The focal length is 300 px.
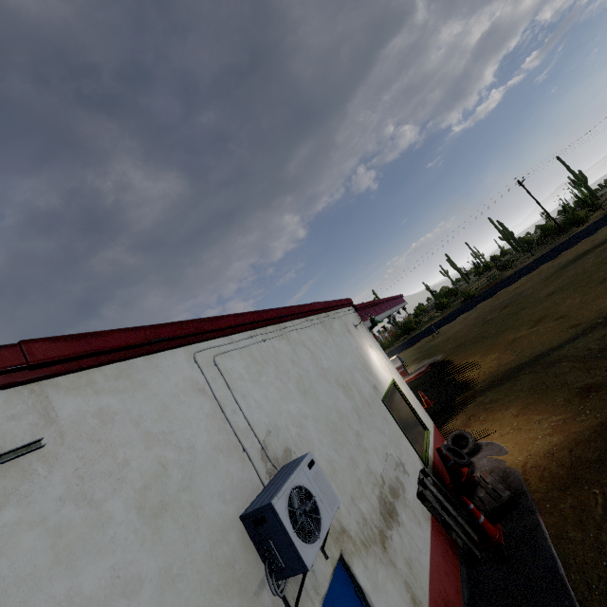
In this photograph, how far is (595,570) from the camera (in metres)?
3.73

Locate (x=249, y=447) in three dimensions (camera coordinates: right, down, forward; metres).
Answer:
(-0.53, 1.43, 3.02)

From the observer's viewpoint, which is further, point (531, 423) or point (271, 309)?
point (531, 423)

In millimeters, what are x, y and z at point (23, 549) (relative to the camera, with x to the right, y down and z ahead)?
(-1409, 1237, 1525)

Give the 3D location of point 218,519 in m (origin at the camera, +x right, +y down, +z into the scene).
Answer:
(-0.66, 1.68, 2.36)

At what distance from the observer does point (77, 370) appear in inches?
85.6

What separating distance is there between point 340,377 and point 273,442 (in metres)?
2.51

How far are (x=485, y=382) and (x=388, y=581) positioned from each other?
9.78 metres

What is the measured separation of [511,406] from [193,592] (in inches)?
367

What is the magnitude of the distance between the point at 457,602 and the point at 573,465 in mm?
3138

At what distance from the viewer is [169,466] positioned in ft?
7.59

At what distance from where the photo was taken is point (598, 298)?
11.9 meters

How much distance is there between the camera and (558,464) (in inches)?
220

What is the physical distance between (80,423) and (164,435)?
0.61 metres

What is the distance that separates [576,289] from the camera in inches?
569

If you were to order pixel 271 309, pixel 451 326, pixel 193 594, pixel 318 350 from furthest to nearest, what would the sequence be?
pixel 451 326 → pixel 318 350 → pixel 271 309 → pixel 193 594

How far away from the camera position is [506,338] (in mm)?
14594

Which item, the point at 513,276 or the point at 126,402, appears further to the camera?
the point at 513,276

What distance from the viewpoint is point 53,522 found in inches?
65.5

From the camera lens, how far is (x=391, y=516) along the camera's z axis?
165 inches

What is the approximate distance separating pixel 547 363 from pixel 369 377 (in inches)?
270

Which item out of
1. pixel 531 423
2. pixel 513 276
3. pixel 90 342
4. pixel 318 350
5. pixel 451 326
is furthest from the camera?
pixel 513 276

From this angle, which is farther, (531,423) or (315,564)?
(531,423)
